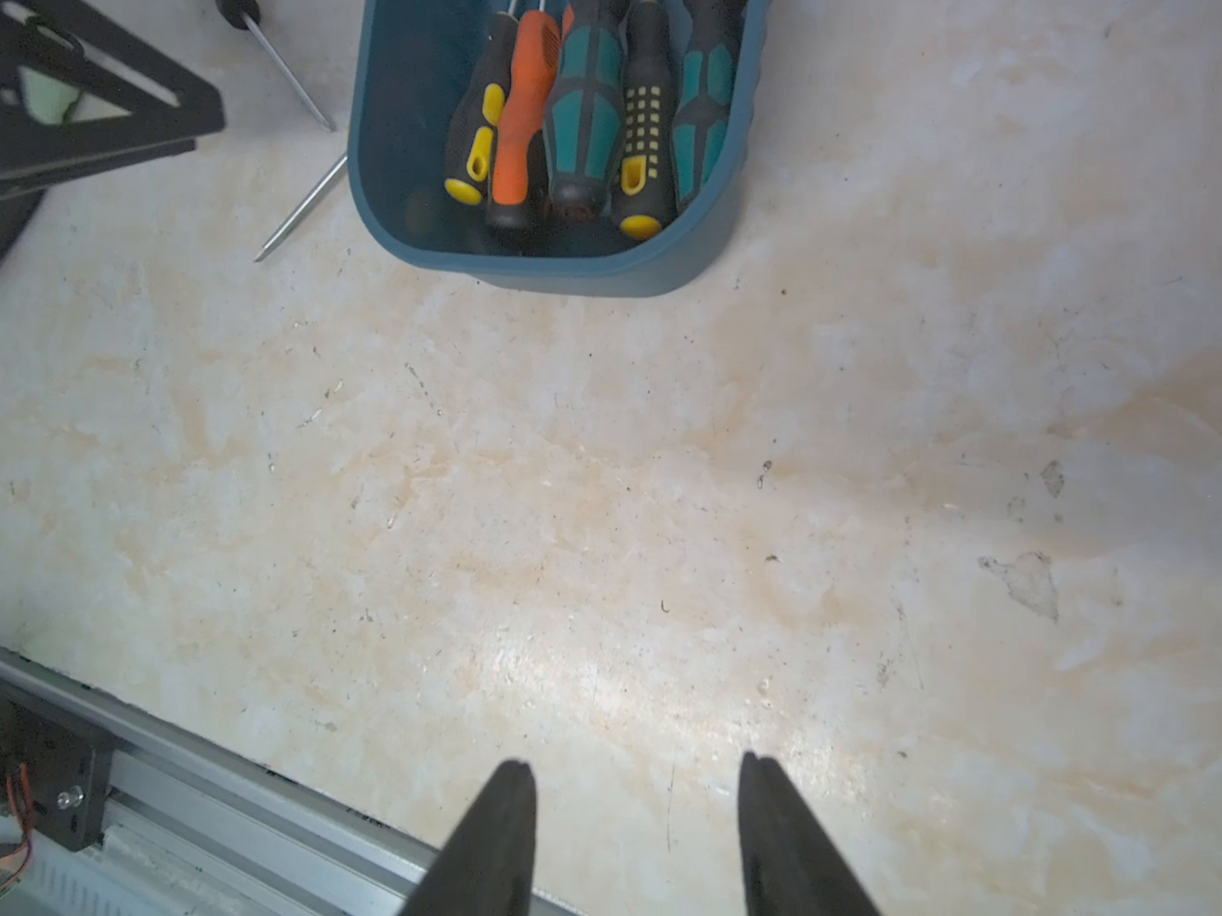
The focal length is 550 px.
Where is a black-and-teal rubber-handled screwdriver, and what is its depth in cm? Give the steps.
Pixel: (586, 95)
Edge pixels: (558, 73), (621, 77)
Apparent span = sqrt((621 - 558)^2 + (77 - 73)^2) = 63 px
Real span: about 2.4 cm
Depth = focal length * real span / apparent span = 550 * 2.4 / 63 = 21.0 cm
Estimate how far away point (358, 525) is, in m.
0.301
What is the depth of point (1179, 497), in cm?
19.1
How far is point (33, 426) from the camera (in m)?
0.391
